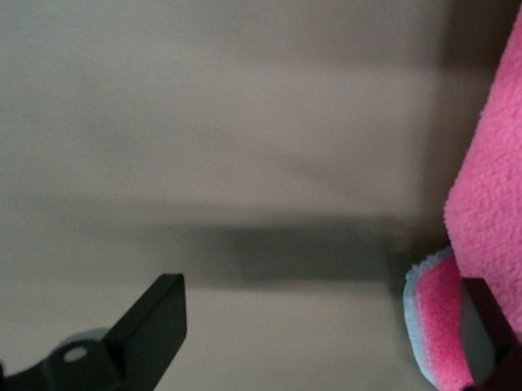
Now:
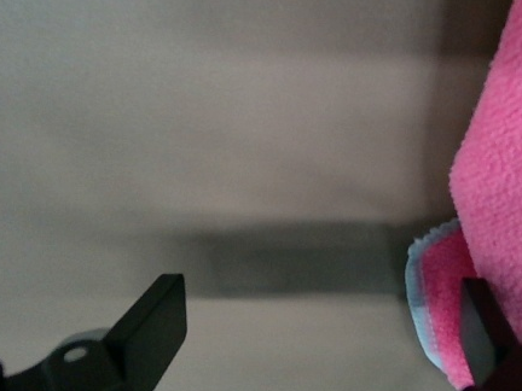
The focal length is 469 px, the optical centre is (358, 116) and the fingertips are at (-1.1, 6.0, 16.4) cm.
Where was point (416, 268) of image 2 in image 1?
[413, 291]
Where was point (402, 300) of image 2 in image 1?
[399, 316]
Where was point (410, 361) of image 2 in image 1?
[405, 374]
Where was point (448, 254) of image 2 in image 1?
[443, 278]
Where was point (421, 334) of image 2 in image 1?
[416, 352]
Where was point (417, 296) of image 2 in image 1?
[414, 317]
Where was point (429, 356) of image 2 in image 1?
[424, 373]
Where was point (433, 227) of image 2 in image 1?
[429, 254]
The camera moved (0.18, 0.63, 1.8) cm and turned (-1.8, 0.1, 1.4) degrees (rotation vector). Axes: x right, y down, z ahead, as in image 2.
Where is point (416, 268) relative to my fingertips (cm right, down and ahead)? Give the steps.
In image 1: (413, 291)
Lens distortion: small
With the camera's turn undone = (413, 291) rotated by (1.8, -0.1, -1.4) degrees = (416, 273)
Disparity in y = 273 − 268 = 5 px, too small to triangulate
Depth ≈ 15.7 cm
Right of the camera = (x − centre x) × depth ÷ focal length = (416 − 358) × 15.7 ÷ 469 = 1.9 cm
Down from the camera = (y − centre y) × depth ÷ focal length = (268 − 116) × 15.7 ÷ 469 = 5.1 cm
Offset = (right, down, depth) − fingertips = (1.9, 5.1, 15.7) − (-1.1, 6.0, 16.4) = (3.0, -0.9, -0.7) cm
Would closing now pinch that exact spot? maybe
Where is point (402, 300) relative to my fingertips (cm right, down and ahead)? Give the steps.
In image 1: (399, 316)
Lens distortion: small
With the camera's turn undone = (399, 316) rotated by (1.8, -0.1, -1.4) degrees = (402, 298)
Disparity in y = 298 − 300 = -2 px, too small to triangulate
Depth ≈ 16.8 cm
Right of the camera = (x − centre x) × depth ÷ focal length = (402 − 358) × 16.8 ÷ 469 = 1.6 cm
Down from the camera = (y − centre y) × depth ÷ focal length = (300 − 116) × 16.8 ÷ 469 = 6.6 cm
Offset = (right, down, depth) − fingertips = (1.6, 6.6, 16.8) − (-1.1, 6.0, 16.4) = (2.7, 0.6, 0.4) cm
Would closing now pinch that exact spot? maybe
